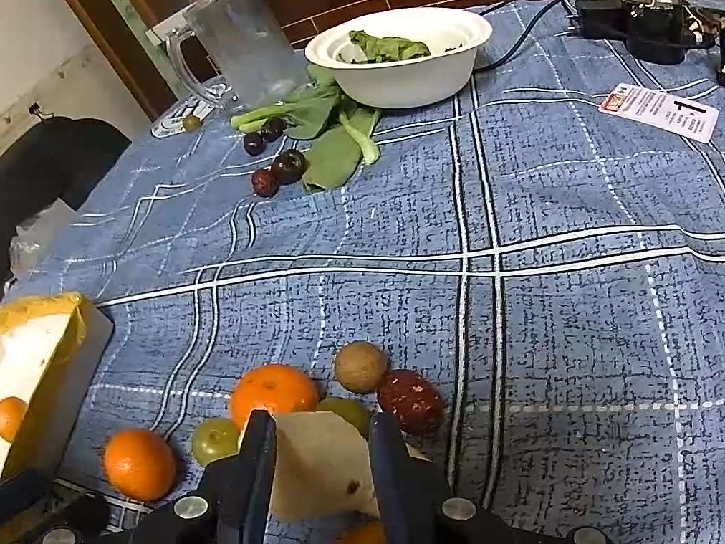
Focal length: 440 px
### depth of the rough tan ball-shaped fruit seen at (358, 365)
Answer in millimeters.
173mm

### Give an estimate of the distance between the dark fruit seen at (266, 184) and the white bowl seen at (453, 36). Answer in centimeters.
20.8cm

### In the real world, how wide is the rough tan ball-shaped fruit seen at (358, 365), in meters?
0.021m

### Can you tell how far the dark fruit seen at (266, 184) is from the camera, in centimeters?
31.4cm

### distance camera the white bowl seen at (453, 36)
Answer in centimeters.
31.0cm

